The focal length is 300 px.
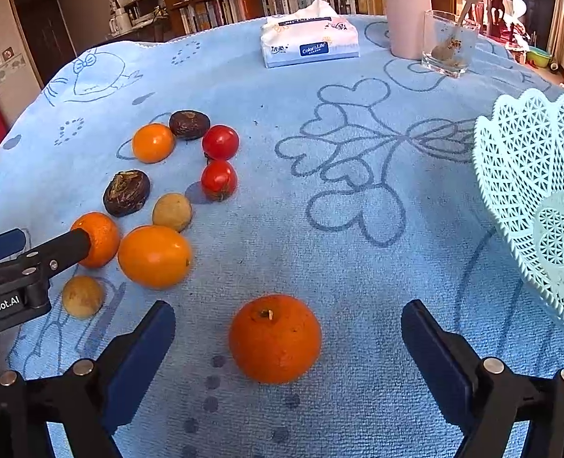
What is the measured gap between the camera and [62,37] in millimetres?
3163

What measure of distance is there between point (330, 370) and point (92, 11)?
14.829 feet

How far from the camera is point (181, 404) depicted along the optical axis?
0.116 metres

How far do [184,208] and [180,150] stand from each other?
3.88 inches

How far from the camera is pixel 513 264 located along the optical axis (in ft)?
0.439

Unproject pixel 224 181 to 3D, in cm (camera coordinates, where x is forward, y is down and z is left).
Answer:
(19.3, -3.1, 3.8)

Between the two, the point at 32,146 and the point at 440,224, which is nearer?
the point at 440,224

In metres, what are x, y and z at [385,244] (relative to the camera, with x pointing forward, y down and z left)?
(0.160, 0.009, -0.057)

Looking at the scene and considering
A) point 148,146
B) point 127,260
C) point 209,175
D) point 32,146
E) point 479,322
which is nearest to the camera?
point 479,322

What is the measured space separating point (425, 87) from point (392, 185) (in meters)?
0.166

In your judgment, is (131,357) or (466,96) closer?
(131,357)

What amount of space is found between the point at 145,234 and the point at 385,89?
261 mm

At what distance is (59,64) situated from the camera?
3248mm

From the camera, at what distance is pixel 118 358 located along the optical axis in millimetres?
69

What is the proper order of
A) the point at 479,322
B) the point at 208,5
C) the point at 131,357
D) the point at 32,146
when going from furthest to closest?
the point at 208,5, the point at 32,146, the point at 479,322, the point at 131,357

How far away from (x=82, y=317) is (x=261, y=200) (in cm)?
13.9

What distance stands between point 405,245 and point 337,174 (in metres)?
0.072

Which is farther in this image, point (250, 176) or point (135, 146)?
point (135, 146)

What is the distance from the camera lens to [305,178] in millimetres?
204

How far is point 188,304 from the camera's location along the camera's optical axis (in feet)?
0.510

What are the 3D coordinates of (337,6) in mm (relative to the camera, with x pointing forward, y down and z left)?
(1077, -1007, -248)

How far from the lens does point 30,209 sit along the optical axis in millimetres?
249

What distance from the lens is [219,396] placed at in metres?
0.118
